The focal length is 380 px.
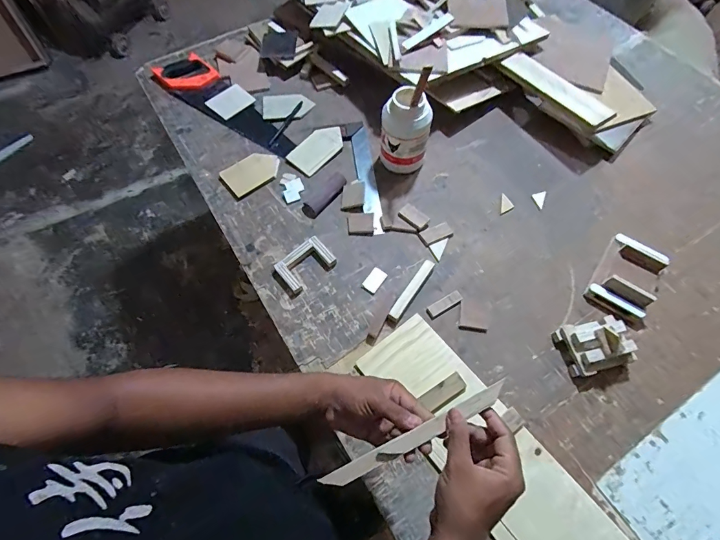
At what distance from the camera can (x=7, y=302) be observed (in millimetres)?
1501

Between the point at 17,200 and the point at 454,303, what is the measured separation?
2.012 metres

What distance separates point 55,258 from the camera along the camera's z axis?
1629mm

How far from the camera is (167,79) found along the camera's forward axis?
0.943 meters

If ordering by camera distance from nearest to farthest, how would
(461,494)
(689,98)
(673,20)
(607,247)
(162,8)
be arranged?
1. (461,494)
2. (607,247)
3. (689,98)
4. (673,20)
5. (162,8)

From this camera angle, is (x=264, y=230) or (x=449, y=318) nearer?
(x=449, y=318)

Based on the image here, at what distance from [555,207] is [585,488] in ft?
1.649

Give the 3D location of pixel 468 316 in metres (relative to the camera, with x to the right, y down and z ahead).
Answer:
(0.192, 0.083, 0.673)

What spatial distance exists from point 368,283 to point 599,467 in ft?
1.497

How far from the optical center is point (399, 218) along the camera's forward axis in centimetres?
76.8

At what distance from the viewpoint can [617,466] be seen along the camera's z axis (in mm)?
571

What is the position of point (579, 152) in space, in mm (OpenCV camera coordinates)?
(483, -258, 840)

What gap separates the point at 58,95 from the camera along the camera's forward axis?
1.890 m

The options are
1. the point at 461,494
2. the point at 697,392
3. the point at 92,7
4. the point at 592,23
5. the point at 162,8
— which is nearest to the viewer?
the point at 461,494

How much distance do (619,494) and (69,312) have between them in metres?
1.845

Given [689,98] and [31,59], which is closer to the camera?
[689,98]

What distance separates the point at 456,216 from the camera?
770 millimetres

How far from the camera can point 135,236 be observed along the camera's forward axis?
170.6 cm

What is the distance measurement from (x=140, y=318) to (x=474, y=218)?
55.94 inches

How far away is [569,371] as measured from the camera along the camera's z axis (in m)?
0.630

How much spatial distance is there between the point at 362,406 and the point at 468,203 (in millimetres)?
503

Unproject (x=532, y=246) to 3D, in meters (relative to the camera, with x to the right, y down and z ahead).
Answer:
(0.335, -0.046, 0.739)

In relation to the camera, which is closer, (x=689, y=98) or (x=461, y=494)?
(x=461, y=494)
